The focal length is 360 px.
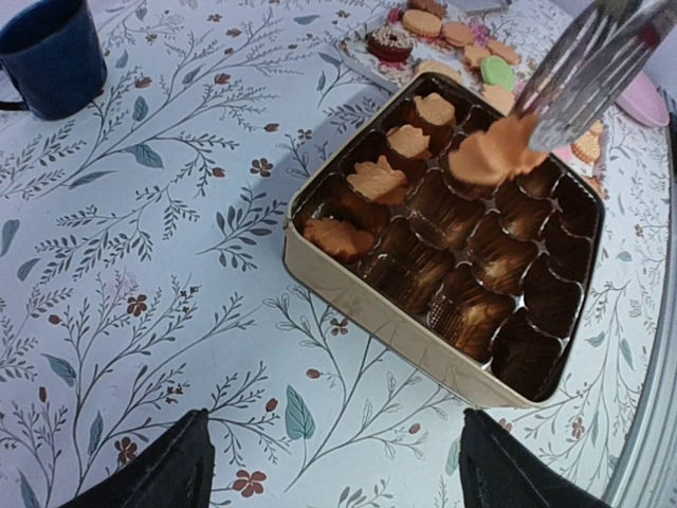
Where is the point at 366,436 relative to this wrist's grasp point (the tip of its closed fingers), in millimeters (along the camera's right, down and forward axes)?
(18, 59, 100)

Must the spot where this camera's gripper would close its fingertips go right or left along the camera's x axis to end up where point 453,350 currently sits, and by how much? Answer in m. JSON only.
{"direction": "right", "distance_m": 0.057}

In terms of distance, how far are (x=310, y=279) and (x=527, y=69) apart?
0.382 metres

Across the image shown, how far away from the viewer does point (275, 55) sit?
303 millimetres

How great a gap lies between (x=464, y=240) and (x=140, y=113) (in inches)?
10.48

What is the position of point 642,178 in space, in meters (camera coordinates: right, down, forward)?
(0.399, -0.092, 0.345)

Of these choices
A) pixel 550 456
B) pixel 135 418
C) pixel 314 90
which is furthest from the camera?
pixel 314 90

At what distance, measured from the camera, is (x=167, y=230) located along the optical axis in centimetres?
22.3

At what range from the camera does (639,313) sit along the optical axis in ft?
0.859

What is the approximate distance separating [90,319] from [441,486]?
0.808 feet

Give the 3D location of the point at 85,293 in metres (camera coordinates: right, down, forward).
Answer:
(-0.164, 0.029, 0.197)

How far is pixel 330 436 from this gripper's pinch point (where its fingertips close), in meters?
0.113

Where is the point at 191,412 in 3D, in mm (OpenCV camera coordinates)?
(-40, 46, 89)

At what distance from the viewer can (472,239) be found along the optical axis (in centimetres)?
21.9

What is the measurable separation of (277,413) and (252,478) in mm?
43

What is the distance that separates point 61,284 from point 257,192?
0.153 meters

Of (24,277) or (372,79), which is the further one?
(372,79)

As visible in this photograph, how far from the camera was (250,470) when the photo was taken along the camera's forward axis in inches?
6.93

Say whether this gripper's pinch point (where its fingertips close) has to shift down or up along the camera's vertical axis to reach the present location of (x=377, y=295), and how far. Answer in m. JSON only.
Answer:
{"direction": "up", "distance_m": 0.030}

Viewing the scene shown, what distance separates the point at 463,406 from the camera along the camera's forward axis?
0.684 ft

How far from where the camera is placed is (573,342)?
0.575 ft

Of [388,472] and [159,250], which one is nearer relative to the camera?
[388,472]

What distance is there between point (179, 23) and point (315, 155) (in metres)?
0.231

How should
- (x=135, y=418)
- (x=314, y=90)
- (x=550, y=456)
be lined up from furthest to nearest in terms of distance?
1. (x=314, y=90)
2. (x=550, y=456)
3. (x=135, y=418)

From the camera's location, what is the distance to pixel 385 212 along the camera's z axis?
0.644ft

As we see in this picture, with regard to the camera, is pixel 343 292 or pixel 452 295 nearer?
pixel 343 292

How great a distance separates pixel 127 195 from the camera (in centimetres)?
22.7
